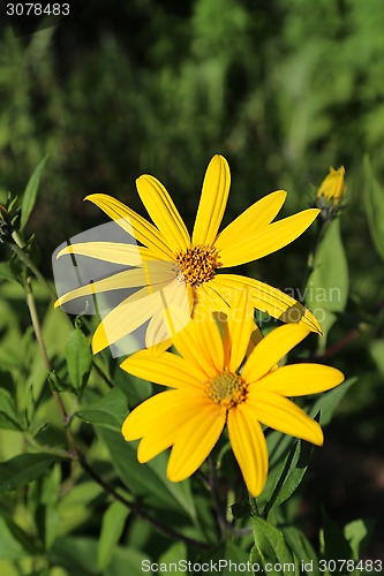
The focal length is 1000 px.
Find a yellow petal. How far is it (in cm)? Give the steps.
Pixel: (120, 282)
Endpoints: (55, 301), (172, 272)
Size in the image = sqrt((172 - 55)**2 + (301 - 272)**2) = 121 px
Actual size ~ 3.3 cm
Distance = focal length * actual size / size in the image = 1000 * 3.3 / 121 = 27.3 cm
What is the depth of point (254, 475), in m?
0.245
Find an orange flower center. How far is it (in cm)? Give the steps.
Pixel: (197, 264)
Endpoints: (178, 274), (218, 255)
Size in the image = sqrt((218 - 178)**2 + (274 - 255)**2) = 44 px
Actual size ~ 1.3 cm
Distance = focal length * actual size / size in the image = 1000 * 1.3 / 44 = 29.5 cm
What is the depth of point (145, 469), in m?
0.360
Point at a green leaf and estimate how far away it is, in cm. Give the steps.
Pixel: (329, 278)
Endpoints: (324, 343), (334, 219)
Size in the image = sqrt((334 - 324)**2 + (343 - 219)**2) = 124 px
Actual size ~ 4.6 cm
Distance = focal length * actual size / size in the image = 1000 * 4.6 / 124 = 37.1 cm
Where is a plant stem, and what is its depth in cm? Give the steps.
Pixel: (49, 362)
Endpoints: (28, 277), (74, 454)
Size in the image = sqrt((74 - 28)**2 + (454 - 277)**2) = 183 px
Actual size ~ 5.3 cm
Distance = focal length * actual size / size in the image = 1000 * 5.3 / 183 = 29.0 cm
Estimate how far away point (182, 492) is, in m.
0.361
